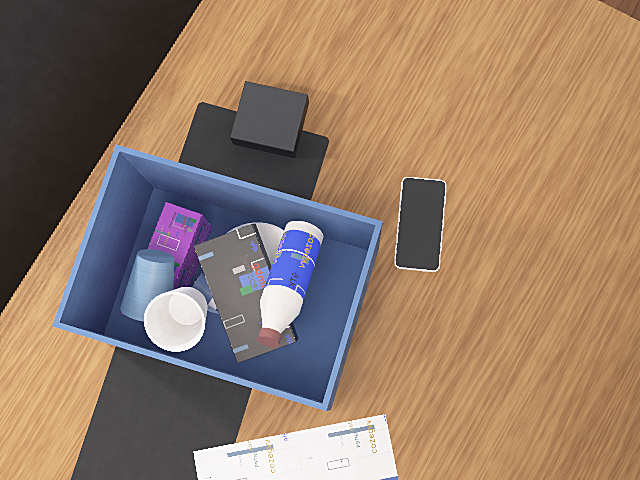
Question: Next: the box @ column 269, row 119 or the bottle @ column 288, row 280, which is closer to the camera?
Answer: The bottle is nearer the lens.

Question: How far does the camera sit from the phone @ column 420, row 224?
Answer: 1.44 m or so.

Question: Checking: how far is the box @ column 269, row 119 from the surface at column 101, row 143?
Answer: Estimated: 0.71 m.

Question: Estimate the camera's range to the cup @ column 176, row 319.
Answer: Its depth is about 1.28 m.

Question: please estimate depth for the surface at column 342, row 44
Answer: Depth: 1.51 m.

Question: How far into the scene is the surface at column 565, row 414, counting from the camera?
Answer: Its depth is about 1.39 m.

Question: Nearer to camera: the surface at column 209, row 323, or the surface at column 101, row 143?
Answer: I'd say the surface at column 209, row 323.

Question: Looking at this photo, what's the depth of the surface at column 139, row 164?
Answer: Looks like 1.31 m.

